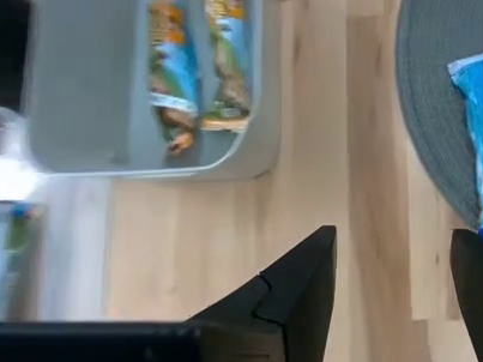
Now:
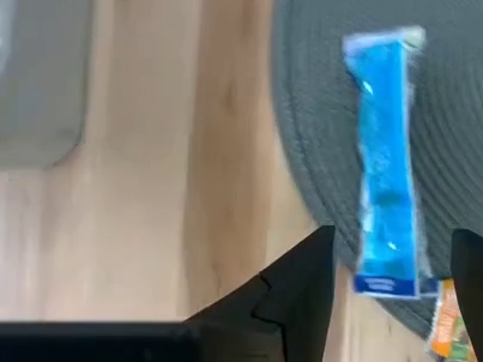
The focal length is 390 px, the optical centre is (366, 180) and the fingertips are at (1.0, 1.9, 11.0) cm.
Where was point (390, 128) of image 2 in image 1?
out of view
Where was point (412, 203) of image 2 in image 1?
out of view
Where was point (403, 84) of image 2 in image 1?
out of view
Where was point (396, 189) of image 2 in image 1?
out of view
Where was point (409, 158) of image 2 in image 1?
out of view
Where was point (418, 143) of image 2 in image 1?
out of view
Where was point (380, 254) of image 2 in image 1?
out of view
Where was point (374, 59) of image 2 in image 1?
[473, 72]
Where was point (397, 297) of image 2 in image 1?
out of view
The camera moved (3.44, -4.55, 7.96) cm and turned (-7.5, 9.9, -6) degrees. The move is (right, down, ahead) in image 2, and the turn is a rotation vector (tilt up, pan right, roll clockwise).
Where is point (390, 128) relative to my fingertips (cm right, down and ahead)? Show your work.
In image 1: out of view, so can't triangulate
Estimated depth ~ 18.9 cm
Right of the camera = (x - centre x) * depth / focal length = (390 - 366) * 18.9 / 390 = 1.2 cm
Down from the camera = (y - centre y) * depth / focal length = (128 - 180) * 18.9 / 390 = -2.5 cm
Offset = (right, down, depth) - fingertips = (1.2, -2.5, 18.9) - (1.0, 1.9, 11.0) = (0.2, -4.4, 7.9) cm
Would closing now pinch that exact spot? no
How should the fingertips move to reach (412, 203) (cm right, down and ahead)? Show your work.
In image 1: out of view, so can't triangulate
Estimated depth ~ 18.7 cm
Right of the camera = (x - centre x) * depth / focal length = (412 - 366) * 18.7 / 390 = 2.2 cm
Down from the camera = (y - centre y) * depth / focal length = (203 - 180) * 18.7 / 390 = 1.1 cm
Offset = (right, down, depth) - fingertips = (2.2, 1.1, 18.7) - (1.0, 1.9, 11.0) = (1.2, -0.8, 7.7) cm
Would closing now pinch that exact spot? no
